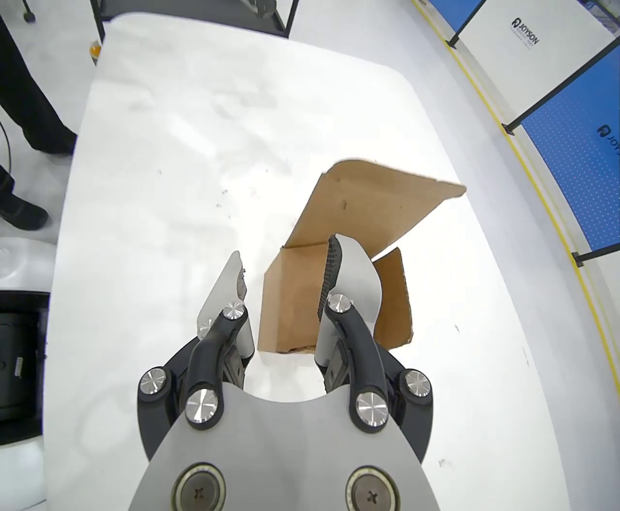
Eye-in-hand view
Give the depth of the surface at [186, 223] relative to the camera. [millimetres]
About 254 millimetres.
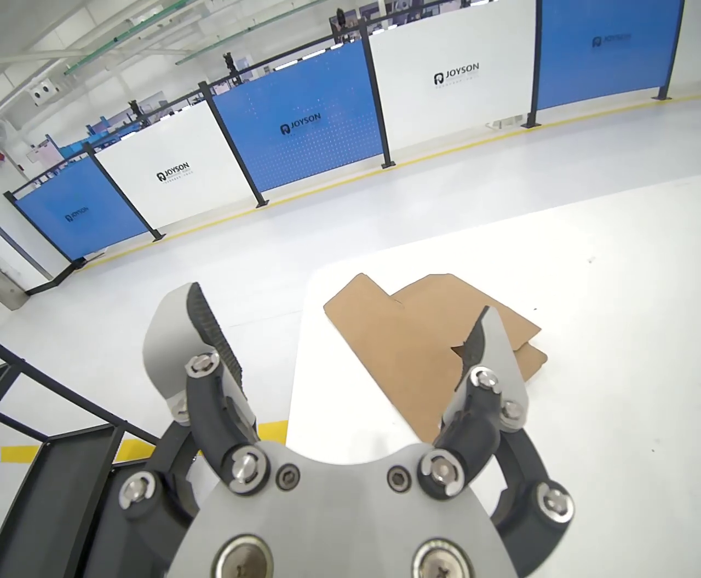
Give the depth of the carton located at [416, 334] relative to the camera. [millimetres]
About 305 millimetres.
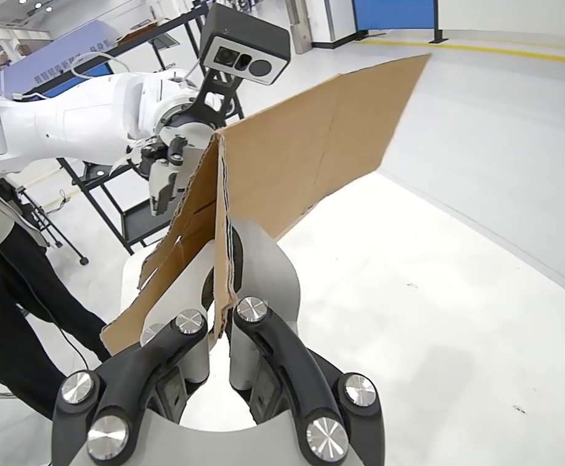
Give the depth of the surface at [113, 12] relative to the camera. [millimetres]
About 4401 millimetres.
